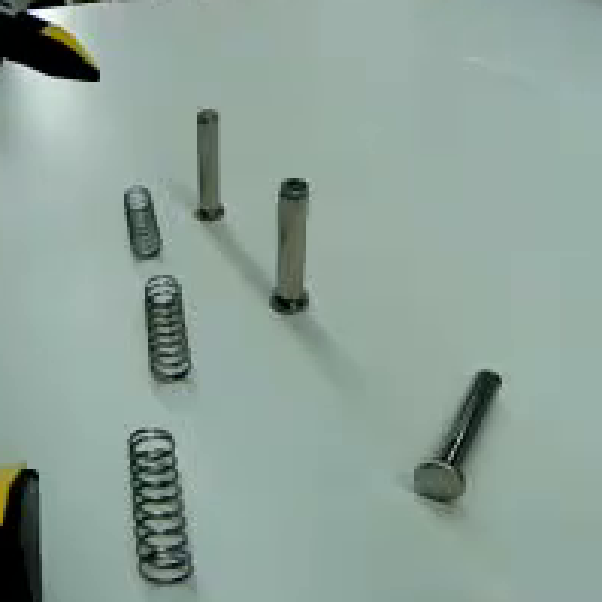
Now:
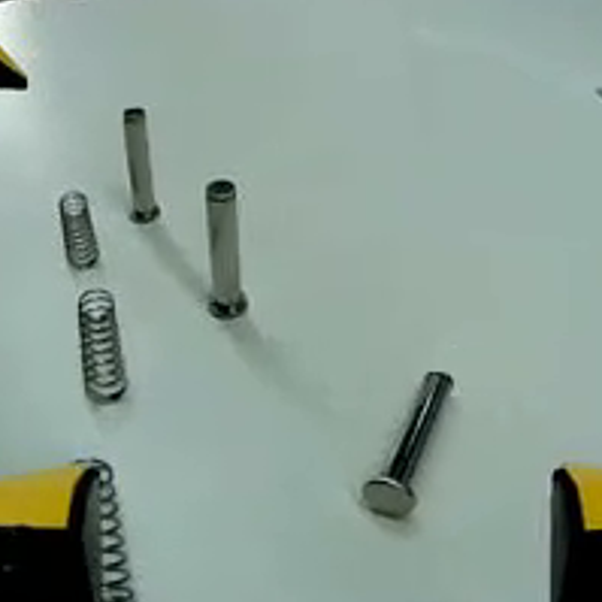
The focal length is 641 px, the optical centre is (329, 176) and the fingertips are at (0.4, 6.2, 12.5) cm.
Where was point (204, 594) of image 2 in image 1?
[257, 567]
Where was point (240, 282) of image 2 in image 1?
[302, 280]
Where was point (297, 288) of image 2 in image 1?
[359, 289]
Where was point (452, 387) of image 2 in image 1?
[500, 385]
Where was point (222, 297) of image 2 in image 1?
[285, 293]
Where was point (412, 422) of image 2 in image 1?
[463, 414]
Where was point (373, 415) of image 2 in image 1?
[424, 408]
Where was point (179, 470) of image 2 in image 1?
[240, 448]
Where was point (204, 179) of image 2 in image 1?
[278, 178]
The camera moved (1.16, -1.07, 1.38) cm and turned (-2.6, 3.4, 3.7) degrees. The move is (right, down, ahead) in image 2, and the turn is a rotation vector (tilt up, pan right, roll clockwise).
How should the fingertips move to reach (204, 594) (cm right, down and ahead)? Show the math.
Same point in image 1: (257, 567)
Lens distortion: too large to triangulate
Depth by eye ≈ 14.9 cm
Right of the camera ≈ -3.5 cm
Down from the camera ≈ 11.7 cm
From the fingertips = (right, down, depth) - fingertips = (-3.5, 11.7, 14.9) - (0.4, 6.2, 12.5) = (-3.9, 5.5, 2.4) cm
Would closing now pinch that exact spot? no
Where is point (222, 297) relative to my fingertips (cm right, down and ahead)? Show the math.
Same point in image 1: (285, 293)
Lens distortion: too large to triangulate
Depth by eye ≈ 25.4 cm
Right of the camera ≈ -4.4 cm
Down from the camera ≈ 4.9 cm
From the fingertips = (right, down, depth) - fingertips = (-4.4, 4.9, 25.4) - (0.4, 6.2, 12.5) = (-4.8, -1.3, 12.9) cm
Would closing now pinch that exact spot? no
